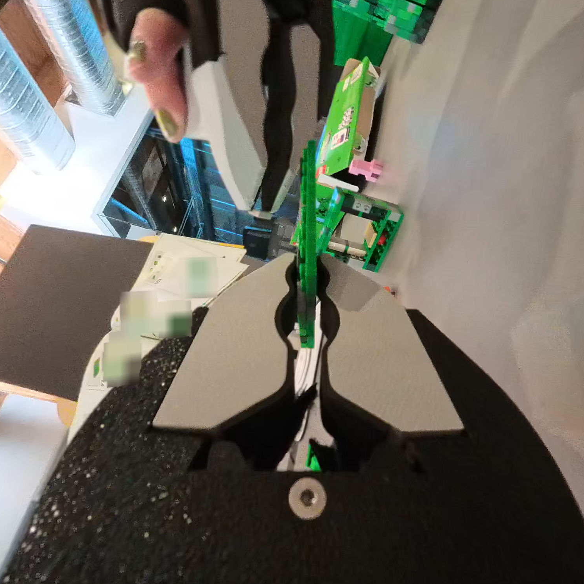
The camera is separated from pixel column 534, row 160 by 5.6 in.
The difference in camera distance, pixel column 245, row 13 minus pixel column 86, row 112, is -113.4 in.
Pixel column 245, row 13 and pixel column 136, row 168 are 191.5 in apart.
